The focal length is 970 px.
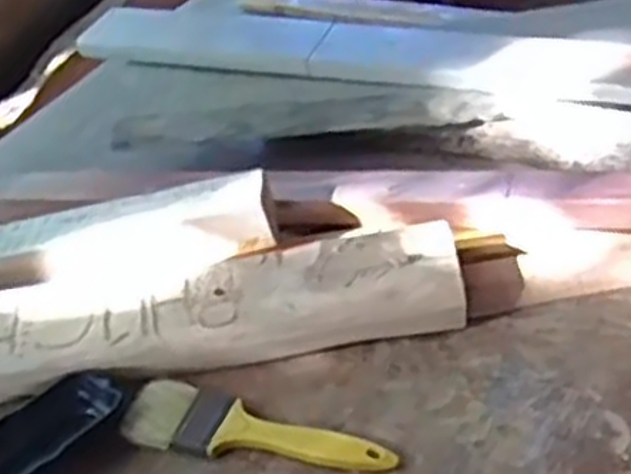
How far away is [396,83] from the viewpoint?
82.7 cm

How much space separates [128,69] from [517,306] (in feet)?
1.443

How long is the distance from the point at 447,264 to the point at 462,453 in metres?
0.139

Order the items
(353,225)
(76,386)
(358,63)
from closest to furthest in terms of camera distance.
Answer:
(76,386), (353,225), (358,63)

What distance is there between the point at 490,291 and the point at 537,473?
0.161 meters

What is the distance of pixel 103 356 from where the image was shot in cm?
66.2

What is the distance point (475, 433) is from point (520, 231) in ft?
0.608

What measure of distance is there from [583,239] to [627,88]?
0.465 feet

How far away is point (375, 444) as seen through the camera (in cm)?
60.1

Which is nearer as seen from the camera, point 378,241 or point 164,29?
point 378,241

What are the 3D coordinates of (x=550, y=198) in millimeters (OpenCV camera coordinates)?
(173, -28, 702)

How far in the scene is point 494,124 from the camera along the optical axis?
0.812 meters

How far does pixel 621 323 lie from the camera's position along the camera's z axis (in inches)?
26.02

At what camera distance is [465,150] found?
0.843 metres

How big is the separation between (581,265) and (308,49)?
322 millimetres

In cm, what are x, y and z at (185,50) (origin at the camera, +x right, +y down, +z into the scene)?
(-11.9, -17.4, 92.2)

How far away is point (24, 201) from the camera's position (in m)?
0.837

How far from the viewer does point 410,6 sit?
1.103 metres

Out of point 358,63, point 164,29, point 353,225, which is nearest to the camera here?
point 353,225

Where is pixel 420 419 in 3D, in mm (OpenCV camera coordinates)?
(68, 116, 620)

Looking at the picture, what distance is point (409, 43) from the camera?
0.846 metres

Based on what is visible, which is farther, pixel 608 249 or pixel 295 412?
pixel 608 249

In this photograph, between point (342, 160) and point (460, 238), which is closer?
point (460, 238)
